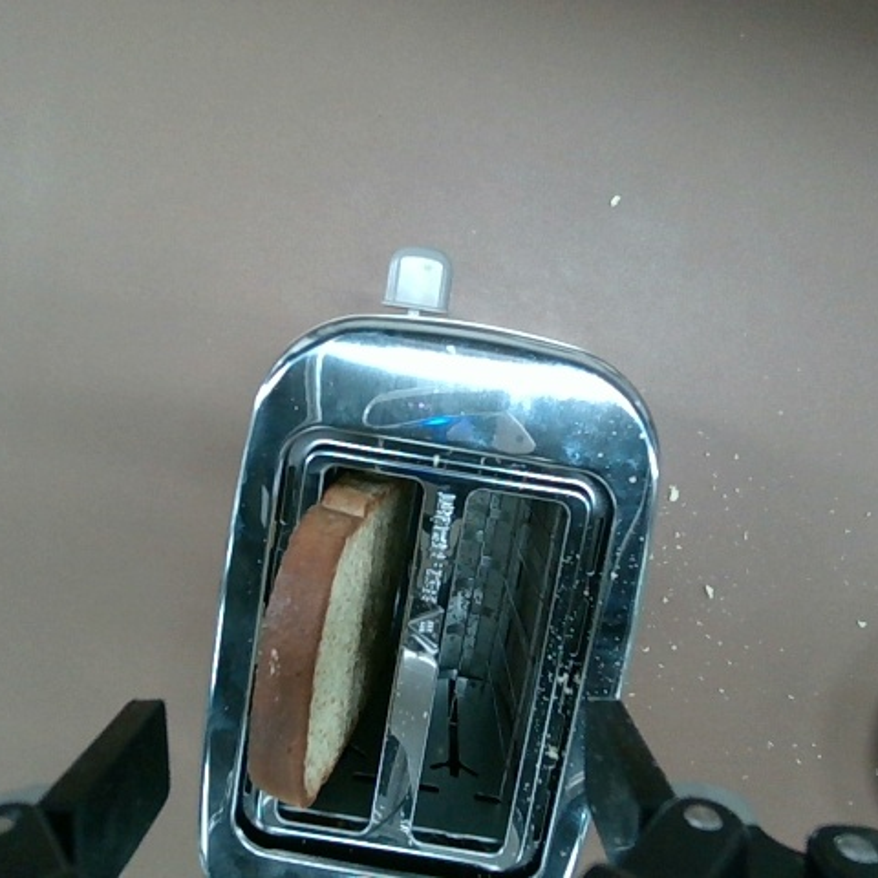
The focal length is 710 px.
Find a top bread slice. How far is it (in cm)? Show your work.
Position in the image: (333, 595)
Edge pixels: (290, 804), (358, 475)
Span in pixels = sqrt((358 - 290)**2 + (804 - 475)**2) = 336 px
Real span ~ 11.0 cm
Distance = focal length * real span / span in pixels = 710 * 11.0 / 336 = 23.2 cm
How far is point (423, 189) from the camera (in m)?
0.413
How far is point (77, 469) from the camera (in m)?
0.439
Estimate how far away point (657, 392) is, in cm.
42.5
